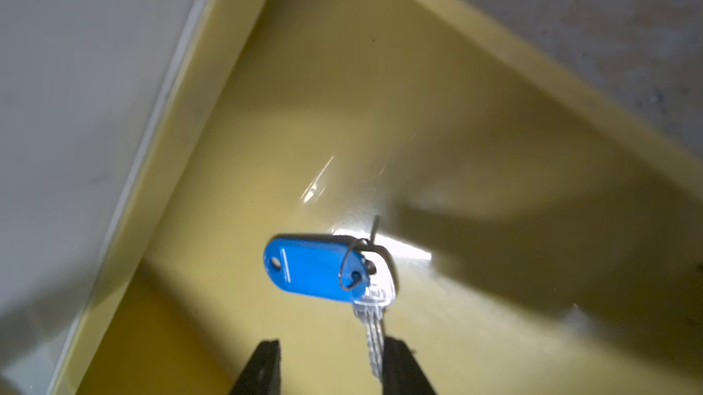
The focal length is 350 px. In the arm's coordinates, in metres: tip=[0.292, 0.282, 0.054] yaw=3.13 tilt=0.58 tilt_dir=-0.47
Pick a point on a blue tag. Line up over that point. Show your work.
Blue tag: pixel (303, 259)
Where the gripper would land: (376, 289)
Offset right in the image ≈ -0.028 m
Offset up in the image ≈ 0.006 m
Image right, in the arm's axes = (cos(yaw), sin(yaw)) = (cos(3.13), sin(3.13)) = (-1.000, 0.012)
Image up, in the arm's axes = (-sin(yaw), cos(yaw)) = (-0.012, -1.000)
Move = offset right * image right + offset up * image up = -0.028 * (-1.000, 0.012) + 0.006 * (-0.012, -1.000) = (0.028, -0.006) m
Target = tip + move = (0.292, 0.282) + (0.028, -0.006) = (0.320, 0.276) m
Distance to move = sqrt(0.028^2 + (-0.006)^2) = 0.029 m
Already lined up (within 0.02 m)? 0.029 >= 0.02, so no
